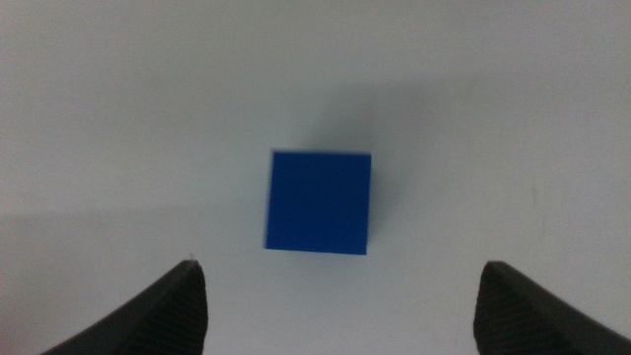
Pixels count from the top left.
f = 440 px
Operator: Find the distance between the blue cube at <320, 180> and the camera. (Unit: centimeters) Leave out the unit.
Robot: 21.7
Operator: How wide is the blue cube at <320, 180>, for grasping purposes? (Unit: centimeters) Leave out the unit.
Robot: 4.8
